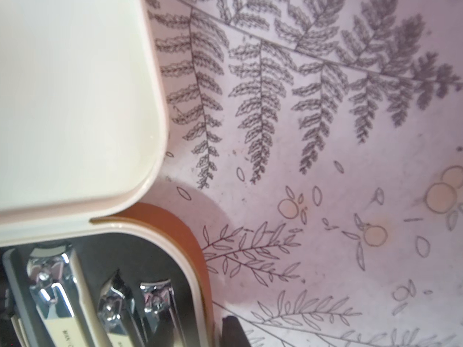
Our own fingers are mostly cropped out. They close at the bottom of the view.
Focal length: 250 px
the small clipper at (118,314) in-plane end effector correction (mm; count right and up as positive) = [-30, 9]
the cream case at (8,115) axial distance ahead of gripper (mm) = 16
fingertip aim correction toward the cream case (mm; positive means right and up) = [-59, 74]
